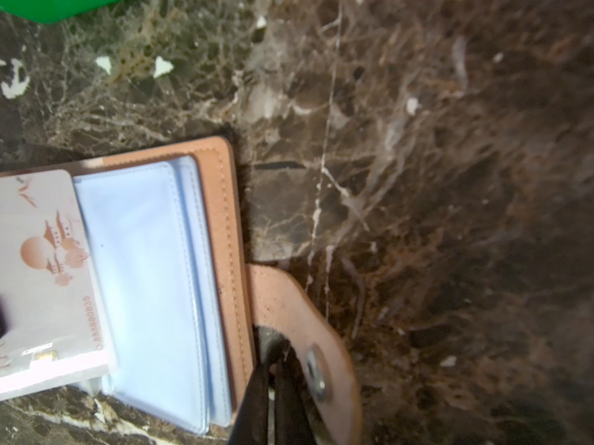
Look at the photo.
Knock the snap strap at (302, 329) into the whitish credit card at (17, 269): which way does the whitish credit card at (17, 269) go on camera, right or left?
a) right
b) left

b)

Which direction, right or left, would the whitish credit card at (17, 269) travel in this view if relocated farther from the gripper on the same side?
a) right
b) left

b)

